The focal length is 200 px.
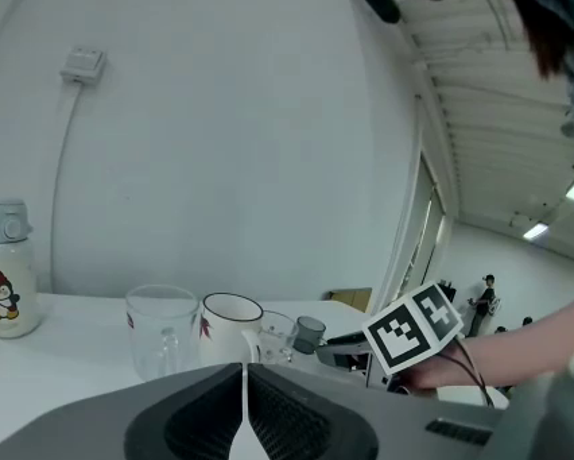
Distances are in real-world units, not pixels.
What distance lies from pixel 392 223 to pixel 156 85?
1.53 meters

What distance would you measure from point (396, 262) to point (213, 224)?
155.5cm

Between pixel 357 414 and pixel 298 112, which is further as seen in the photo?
pixel 298 112

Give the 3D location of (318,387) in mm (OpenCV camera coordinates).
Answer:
(16, 63, 69)

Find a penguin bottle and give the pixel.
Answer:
(4, 269)

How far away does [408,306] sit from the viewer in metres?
0.18

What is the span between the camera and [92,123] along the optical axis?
0.997ft

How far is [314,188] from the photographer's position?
0.80 m

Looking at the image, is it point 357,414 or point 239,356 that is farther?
point 239,356

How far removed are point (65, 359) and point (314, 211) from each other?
82.3 cm

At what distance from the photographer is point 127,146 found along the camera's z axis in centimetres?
36.6

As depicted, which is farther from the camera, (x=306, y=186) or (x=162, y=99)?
(x=306, y=186)

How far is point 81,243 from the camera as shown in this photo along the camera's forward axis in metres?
0.31

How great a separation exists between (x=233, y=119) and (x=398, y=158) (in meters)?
1.25

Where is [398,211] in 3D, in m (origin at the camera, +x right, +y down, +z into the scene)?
(0.828, -0.156, 1.509)

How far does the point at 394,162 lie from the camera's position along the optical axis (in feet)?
4.38

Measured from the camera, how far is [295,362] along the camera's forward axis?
0.939ft

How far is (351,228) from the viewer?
3.410ft
